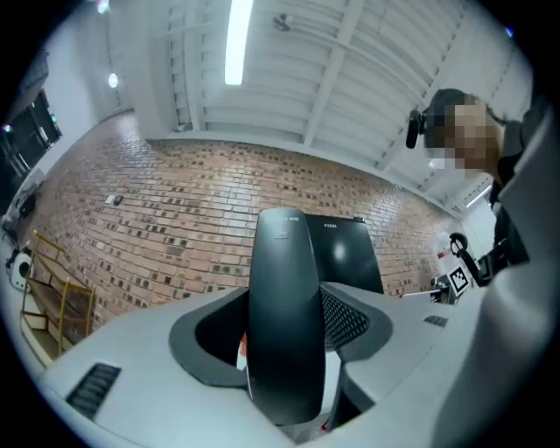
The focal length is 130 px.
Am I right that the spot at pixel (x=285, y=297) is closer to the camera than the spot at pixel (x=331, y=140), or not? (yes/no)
Yes.
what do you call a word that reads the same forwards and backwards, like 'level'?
it's called a palindrome.
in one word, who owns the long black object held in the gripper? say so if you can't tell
unknown
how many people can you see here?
just one
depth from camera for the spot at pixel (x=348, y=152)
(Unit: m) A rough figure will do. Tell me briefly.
I'd estimate 1.9 metres.
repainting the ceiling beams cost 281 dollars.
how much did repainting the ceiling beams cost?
it cost 281 dollars.
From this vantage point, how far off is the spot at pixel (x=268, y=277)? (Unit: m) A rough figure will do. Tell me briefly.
It's about 0.1 metres away.
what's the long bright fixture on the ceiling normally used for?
lighting up the room
